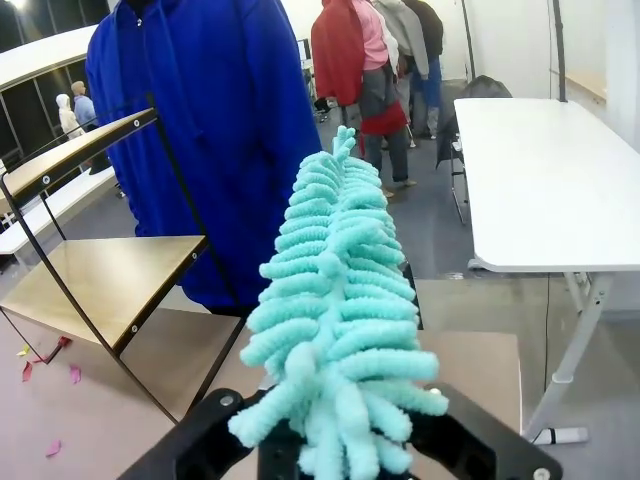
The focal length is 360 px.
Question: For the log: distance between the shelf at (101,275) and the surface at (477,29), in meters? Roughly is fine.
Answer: 3.7

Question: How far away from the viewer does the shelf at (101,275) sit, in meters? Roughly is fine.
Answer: 0.4

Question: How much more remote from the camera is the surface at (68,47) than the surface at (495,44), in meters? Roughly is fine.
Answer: 1.6

